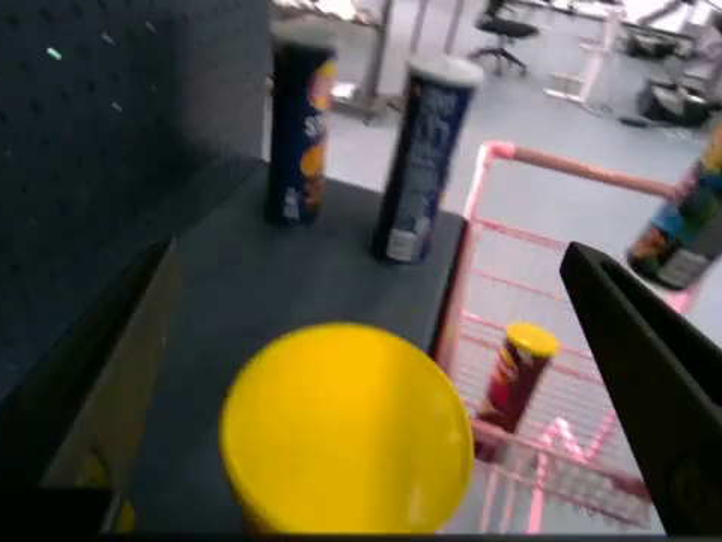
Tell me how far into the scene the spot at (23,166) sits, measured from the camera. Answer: 32.6 cm
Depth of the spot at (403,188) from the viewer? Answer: 48.0 cm
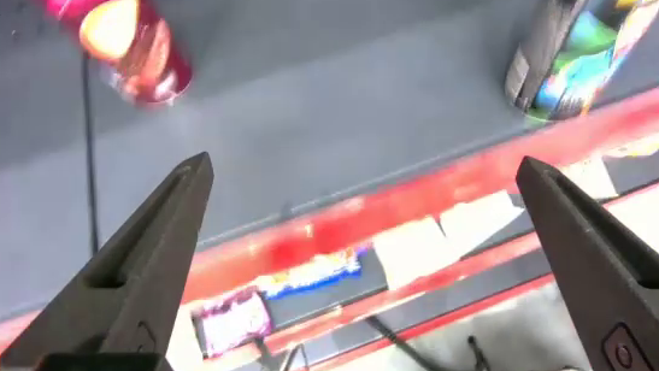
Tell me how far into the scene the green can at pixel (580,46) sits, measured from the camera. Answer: 23.6 cm
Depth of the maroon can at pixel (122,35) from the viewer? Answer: 28.5 cm
